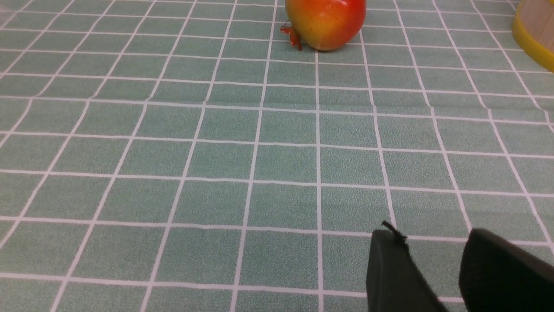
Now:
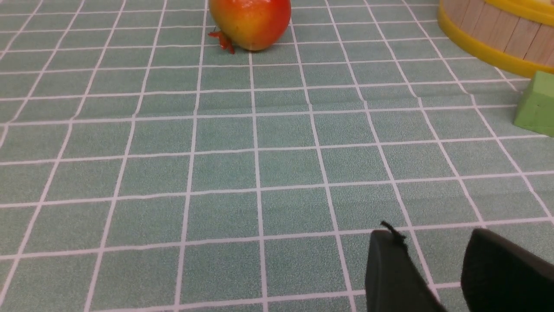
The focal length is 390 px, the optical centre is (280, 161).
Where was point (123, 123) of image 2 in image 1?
[194, 108]
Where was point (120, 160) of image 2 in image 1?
[190, 143]
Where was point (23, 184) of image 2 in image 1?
[100, 156]
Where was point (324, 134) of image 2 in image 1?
[388, 136]
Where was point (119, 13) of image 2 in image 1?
[193, 3]
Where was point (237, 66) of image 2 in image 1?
[304, 62]
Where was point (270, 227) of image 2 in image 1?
[328, 222]
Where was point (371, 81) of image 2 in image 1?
[438, 87]
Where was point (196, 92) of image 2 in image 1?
[263, 85]
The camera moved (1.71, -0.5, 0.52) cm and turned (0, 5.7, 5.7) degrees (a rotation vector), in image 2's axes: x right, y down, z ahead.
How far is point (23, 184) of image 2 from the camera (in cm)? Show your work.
Match in image 1: (100, 156)
Lens distortion: small
Without the rotation = (100, 156) rotated by (0, -5.7, -5.7) degrees = (51, 177)
Disparity in x = 51 − 23 = 28 px
Pixels from centre = 51 − 280 = -229 px
Depth = (focal length × move right − pixels from centre × move ahead) / disparity = (390 × 1.71 − (-229) × 0.52) / 28 = (666.9 − (-119.08)) / 28 = 785.98 / 28 = 28.1 cm
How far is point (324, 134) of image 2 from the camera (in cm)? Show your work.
Match in image 1: (388, 136)
Lens distortion: small
Without the rotation = (388, 136) rotated by (0, -5.7, -5.7) degrees = (344, 128)
Disparity in x = 344 − 324 = 20 px
Pixels from centre = 344 − 280 = 64 px
Depth = (focal length × move right − pixels from centre × move ahead) / disparity = (390 × 1.71 − 64 × 0.52) / 20 = (666.9 − 33.28) / 20 = 633.62 / 20 = 31.7 cm
